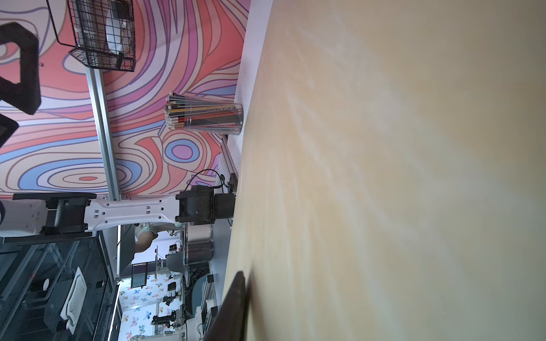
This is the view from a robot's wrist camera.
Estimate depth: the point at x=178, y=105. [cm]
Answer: I'd say 45.6 cm.
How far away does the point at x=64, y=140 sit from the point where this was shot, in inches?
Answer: The camera is 22.5 in from the point at x=64, y=140.
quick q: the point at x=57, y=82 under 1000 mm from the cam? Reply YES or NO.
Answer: YES
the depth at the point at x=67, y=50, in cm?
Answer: Around 47.3 cm.
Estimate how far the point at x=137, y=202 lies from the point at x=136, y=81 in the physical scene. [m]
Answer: 0.340 m
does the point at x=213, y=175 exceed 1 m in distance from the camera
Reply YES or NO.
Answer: NO
